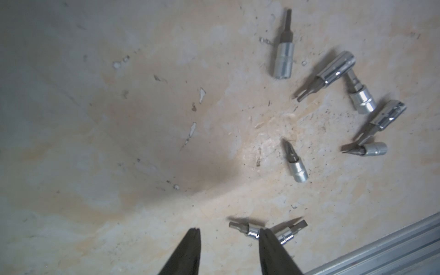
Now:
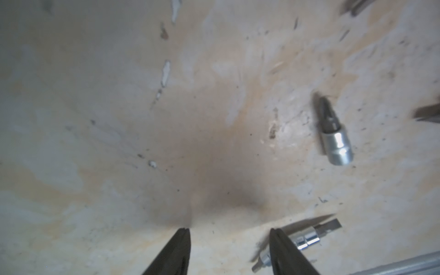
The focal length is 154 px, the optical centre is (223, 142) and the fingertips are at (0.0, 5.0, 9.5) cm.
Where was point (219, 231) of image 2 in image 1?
[221, 236]
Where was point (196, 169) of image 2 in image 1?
[207, 189]
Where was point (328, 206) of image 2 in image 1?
[297, 211]
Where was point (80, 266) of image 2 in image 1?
out of view
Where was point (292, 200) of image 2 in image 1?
[273, 208]
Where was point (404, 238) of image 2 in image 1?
[352, 232]
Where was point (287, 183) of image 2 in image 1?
[269, 195]
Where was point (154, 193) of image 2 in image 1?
[174, 209]
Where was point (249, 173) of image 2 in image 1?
[244, 190]
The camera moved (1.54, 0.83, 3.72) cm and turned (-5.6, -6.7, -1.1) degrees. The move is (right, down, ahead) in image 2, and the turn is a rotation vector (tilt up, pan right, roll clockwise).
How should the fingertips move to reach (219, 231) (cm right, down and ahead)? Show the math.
In image 1: (221, 236)
Lens distortion: small
Corrected for the turn = (221, 236) rotated by (5.6, 6.7, 1.1) degrees = (237, 217)
Parallax in x = 237 - 219 = 18 px
Pixels from centre = 237 - 223 = 14 px
Depth = (focal length * move right - pixels from centre * move ahead) / parallax = (154 * 1.54 - 14 * 3.72) / 18 = (237.16 - 52.08) / 18 = 185.08 / 18 = 10.3 cm
Right of the camera ~ -0.3 cm
Down from the camera ~ 5.5 cm
Offset = (right, down, depth) - fingertips = (-0.3, 5.5, 10.3) - (0.0, 5.0, 9.5) = (-0.3, 0.5, 0.8) cm
Between the fingers? yes
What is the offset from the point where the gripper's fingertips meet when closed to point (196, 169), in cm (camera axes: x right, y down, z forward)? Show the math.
In image 1: (207, 189)
Lens distortion: small
Corrected for the turn = (207, 189) rotated by (5.6, 6.7, 1.1) degrees = (225, 173)
Parallax in x = 225 - 196 = 29 px
Pixels from centre = 225 - 223 = 2 px
Depth = (focal length * move right - pixels from centre * move ahead) / parallax = (154 * 1.54 - 2 * 3.72) / 29 = (237.16 - 7.44) / 29 = 229.72 / 29 = 7.9 cm
Right of the camera = (x - centre x) * depth / focal length = (196 - 223) * 7.9 / 154 = -1.4 cm
Down from the camera = (y - centre y) * depth / focal length = (169 - 142) * 7.9 / 154 = 1.4 cm
Offset = (right, down, depth) - fingertips = (-1.4, 1.4, 7.9) - (0.0, 5.0, 9.5) = (-1.4, -3.6, -1.6) cm
Between the fingers? no
